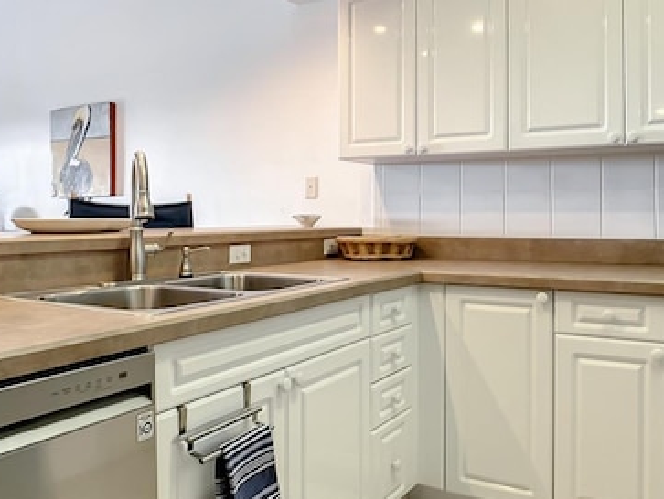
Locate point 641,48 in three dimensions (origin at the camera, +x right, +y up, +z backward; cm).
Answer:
(106, 69, -205)

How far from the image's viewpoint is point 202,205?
12.0 ft

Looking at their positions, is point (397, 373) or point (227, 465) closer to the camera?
point (227, 465)

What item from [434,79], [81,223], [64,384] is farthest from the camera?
[434,79]

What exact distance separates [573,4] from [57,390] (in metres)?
2.06

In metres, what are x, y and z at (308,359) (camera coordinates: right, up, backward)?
(-0.06, -0.28, -1.62)

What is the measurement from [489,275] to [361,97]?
102 cm

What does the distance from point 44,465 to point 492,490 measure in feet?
5.06

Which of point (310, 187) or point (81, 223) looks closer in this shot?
point (81, 223)

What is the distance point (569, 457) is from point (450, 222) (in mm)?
1135

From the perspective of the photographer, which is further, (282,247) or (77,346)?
(282,247)

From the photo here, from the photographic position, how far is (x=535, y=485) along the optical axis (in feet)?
6.62

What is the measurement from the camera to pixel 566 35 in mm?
2172

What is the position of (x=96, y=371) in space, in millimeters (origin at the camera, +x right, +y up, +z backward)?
(-404, -209, -1088)

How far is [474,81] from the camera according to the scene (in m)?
2.36

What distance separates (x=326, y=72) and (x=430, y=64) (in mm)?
821

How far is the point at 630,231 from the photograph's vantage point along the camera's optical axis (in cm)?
235

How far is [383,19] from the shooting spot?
254 cm

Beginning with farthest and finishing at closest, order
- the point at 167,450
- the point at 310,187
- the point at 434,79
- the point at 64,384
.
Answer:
the point at 310,187, the point at 434,79, the point at 167,450, the point at 64,384

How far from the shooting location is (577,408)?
1.93 metres

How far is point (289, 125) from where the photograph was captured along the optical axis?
129 inches

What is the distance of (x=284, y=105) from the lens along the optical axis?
328cm

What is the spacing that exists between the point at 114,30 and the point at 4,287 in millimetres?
2984
